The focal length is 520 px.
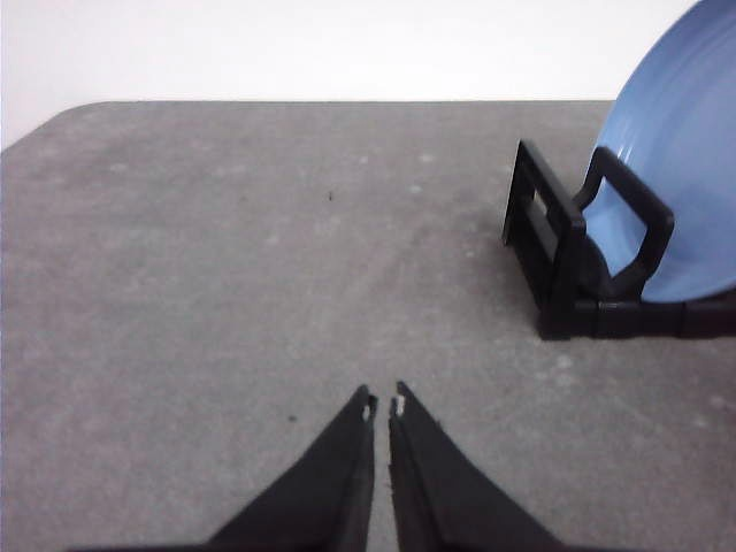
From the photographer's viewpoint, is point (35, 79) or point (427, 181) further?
point (35, 79)

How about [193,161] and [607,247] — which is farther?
[193,161]

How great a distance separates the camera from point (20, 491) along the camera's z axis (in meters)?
0.226

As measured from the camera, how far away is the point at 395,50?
65.5cm

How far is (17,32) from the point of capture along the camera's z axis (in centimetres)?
64.1

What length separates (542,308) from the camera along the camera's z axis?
1.041 feet

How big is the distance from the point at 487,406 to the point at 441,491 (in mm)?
196

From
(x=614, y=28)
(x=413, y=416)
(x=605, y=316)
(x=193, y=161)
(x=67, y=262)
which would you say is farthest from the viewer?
(x=614, y=28)

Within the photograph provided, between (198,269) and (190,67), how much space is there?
1.355 feet

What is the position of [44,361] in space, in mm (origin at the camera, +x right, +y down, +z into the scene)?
(-188, 48, 292)

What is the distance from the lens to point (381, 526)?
0.214 m

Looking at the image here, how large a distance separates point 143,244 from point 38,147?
27.1 centimetres

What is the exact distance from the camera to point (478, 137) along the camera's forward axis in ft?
1.929

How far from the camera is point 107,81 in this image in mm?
677

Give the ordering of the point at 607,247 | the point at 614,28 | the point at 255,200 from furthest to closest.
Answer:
the point at 614,28
the point at 255,200
the point at 607,247

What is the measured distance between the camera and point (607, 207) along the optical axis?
359 millimetres

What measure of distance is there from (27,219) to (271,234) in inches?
8.06

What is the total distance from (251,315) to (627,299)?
0.737 feet

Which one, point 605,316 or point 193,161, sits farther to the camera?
point 193,161

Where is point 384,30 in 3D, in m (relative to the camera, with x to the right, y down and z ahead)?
(0.002, -0.300, 0.642)

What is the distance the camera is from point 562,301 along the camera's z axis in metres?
0.298

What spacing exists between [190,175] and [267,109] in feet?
0.672

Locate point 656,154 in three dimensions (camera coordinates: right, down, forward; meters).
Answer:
(0.188, -0.083, 0.362)
